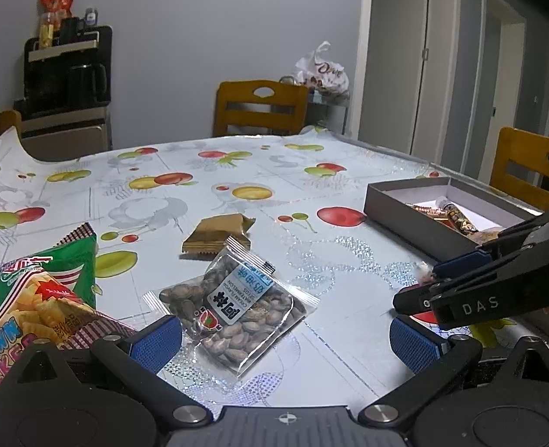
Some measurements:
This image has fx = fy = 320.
camera depth of the seed packet near [232, 307] ... 20.6 centimeters.
camera distance difference the surface at [402, 90] vs the surface at [239, 25] ... 106.2 centimeters.
nearer of the table near [236, 202] and the coffee machine near [67, 72] ... The table.
farther of the surface at [345, 76] and the surface at [60, 141] ... The surface at [345, 76].
true distance the coffee machine near [67, 72] to the table near [236, 202] ... 117.6 centimeters.
camera range to the surface at [189, 131] ... 148.6 centimeters.
measured depth of the surface at [153, 108] ... 136.3 centimeters.
point-to-point distance the seed packet near [232, 307]–the surface at [153, 108] ... 140.2 centimeters.
